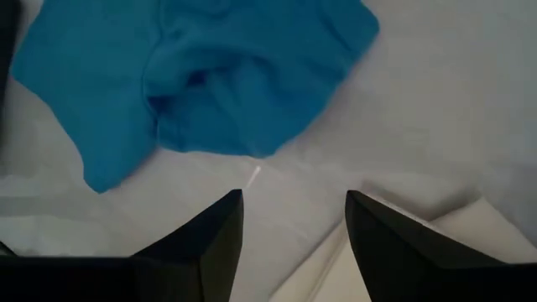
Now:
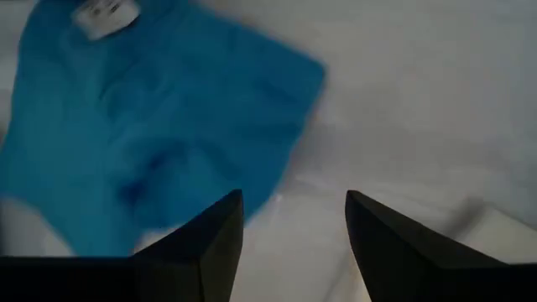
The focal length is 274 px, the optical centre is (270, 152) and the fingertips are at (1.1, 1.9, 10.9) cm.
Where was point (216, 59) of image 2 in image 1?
out of view
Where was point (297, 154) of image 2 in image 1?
[324, 116]
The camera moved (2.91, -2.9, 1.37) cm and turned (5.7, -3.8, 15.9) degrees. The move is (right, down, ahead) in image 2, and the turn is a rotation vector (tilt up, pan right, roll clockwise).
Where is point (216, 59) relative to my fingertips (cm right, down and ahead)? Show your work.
In image 1: out of view, so can't triangulate
Depth by eye ≈ 19.6 cm
Right of the camera = (x − centre x) × depth ÷ focal length = (216 − 270) × 19.6 ÷ 274 = -3.9 cm
Down from the camera = (y − centre y) × depth ÷ focal length = (59 − 152) × 19.6 ÷ 274 = -6.7 cm
From the fingertips = (right, down, depth) − fingertips = (-3.9, -6.7, 19.6) − (1.1, 1.9, 10.9) = (-5.0, -8.6, 8.7) cm
Between the fingers? no
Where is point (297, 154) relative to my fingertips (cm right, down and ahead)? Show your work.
In image 1: (324, 116)
Lens distortion: small
Without the rotation = (324, 116) rotated by (-5.7, 3.8, -15.9) degrees = (334, 127)
Parallax in x = 334 − 297 = 37 px
Pixels from centre = 334 − 270 = 64 px
Depth = (focal length × move right − pixels from centre × move ahead) ÷ parallax = (274 × 2.91 − 64 × 1.37) ÷ 37 = (797.34 − 87.68) ÷ 37 = 709.66 ÷ 37 = 19.2 cm
Right of the camera = (x − centre x) × depth ÷ focal length = (297 − 270) × 19.2 ÷ 274 = 1.9 cm
Down from the camera = (y − centre y) × depth ÷ focal length = (154 − 152) × 19.2 ÷ 274 = 0.1 cm
From the fingertips = (right, down, depth) − fingertips = (1.9, 0.1, 19.2) − (1.1, 1.9, 10.9) = (0.8, -1.8, 8.3) cm
Between the fingers? no
